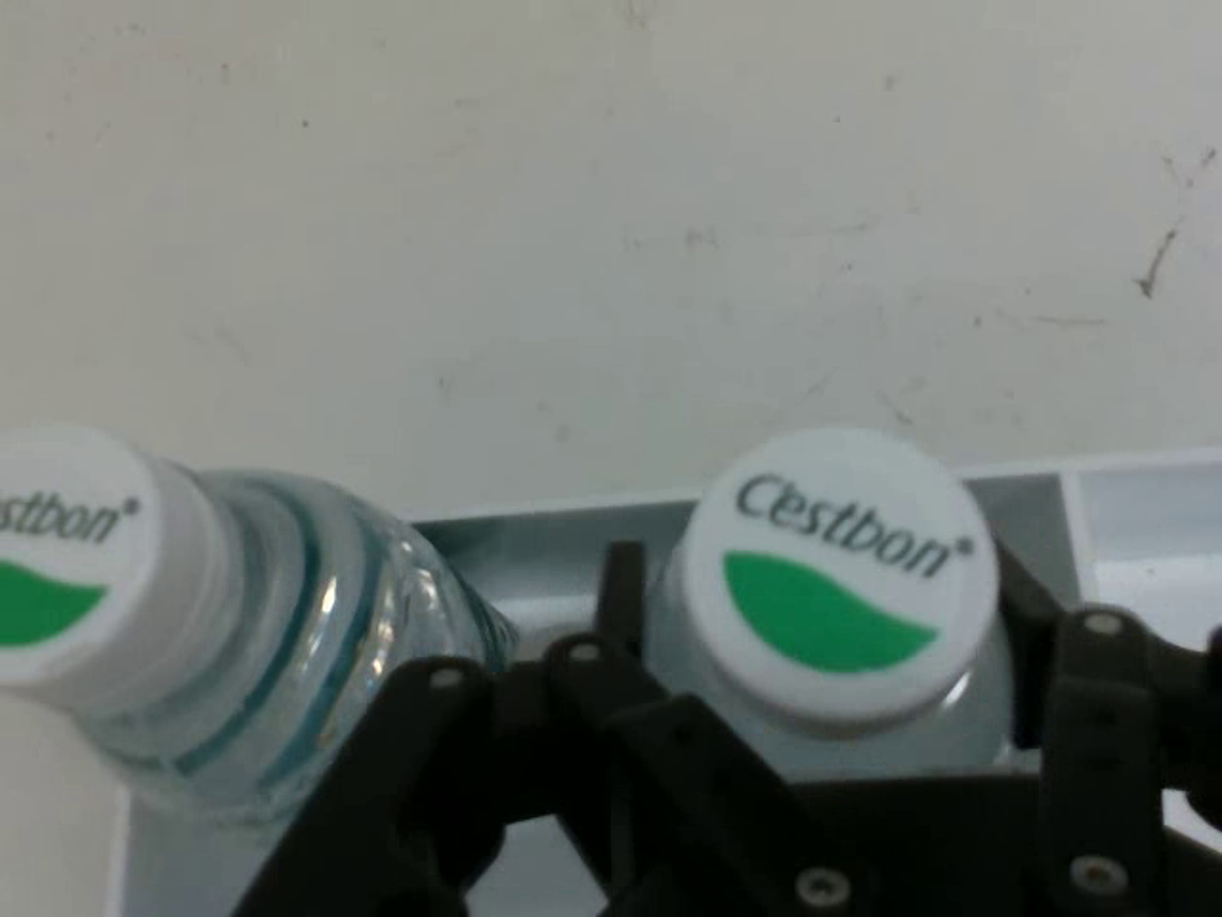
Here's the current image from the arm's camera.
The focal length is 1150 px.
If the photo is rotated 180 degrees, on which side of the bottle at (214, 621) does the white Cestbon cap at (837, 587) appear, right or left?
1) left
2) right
1
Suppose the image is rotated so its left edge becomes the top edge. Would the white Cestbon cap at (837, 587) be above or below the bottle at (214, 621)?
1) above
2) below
2
